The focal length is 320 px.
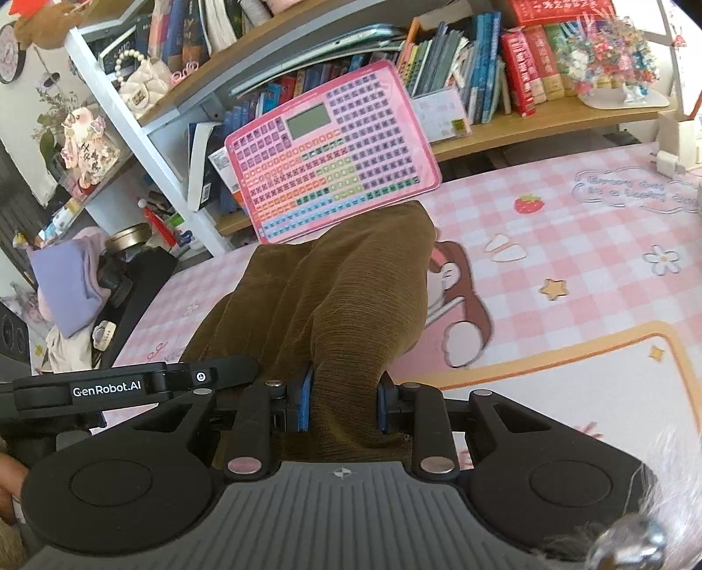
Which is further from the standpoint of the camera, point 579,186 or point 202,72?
point 202,72

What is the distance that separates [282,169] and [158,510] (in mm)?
516

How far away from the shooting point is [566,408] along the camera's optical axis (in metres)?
0.170

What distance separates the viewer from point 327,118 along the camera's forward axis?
0.450 m

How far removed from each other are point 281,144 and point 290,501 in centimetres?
52.2

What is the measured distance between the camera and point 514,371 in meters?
0.211

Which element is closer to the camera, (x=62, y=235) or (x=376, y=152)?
(x=376, y=152)

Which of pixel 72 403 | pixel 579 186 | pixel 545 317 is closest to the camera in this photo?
pixel 72 403

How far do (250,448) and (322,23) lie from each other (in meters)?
0.590

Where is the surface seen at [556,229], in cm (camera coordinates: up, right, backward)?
(6.4, 22.5, -28.1)

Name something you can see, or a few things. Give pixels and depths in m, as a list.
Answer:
- purple cloth (66, 290): 0.560 m
- mat (570, 263): 0.247 m

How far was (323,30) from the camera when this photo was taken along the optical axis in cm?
44.8

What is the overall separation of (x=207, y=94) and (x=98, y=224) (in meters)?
0.528

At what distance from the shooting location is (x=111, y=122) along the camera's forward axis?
0.504 meters

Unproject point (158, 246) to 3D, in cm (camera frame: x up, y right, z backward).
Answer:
(12.1, -47.6, -76.4)

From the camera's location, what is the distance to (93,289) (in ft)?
1.873

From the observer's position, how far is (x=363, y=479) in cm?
5.3

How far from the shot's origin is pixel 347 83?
424mm
